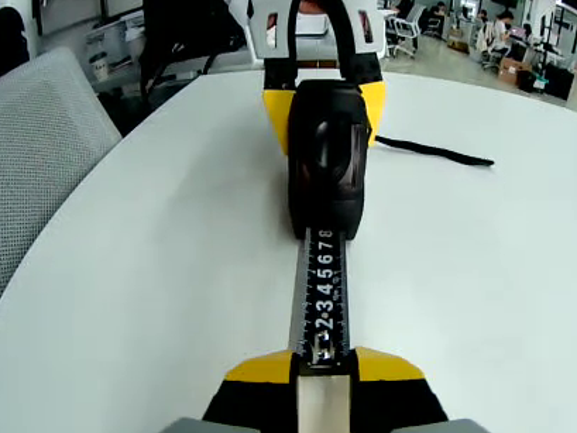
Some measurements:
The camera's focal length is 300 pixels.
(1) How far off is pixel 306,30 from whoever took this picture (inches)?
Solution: Depth: 40.4 inches.
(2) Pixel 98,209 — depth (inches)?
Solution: Roughly 9.1 inches from the viewpoint.
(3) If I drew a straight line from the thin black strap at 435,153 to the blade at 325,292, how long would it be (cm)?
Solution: They're about 20.0 centimeters apart.
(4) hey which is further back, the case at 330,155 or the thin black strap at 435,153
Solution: The more distant is the thin black strap.
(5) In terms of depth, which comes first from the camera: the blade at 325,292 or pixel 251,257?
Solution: That would be the blade at 325,292.
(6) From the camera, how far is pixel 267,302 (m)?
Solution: Somewhere near 0.159 meters.
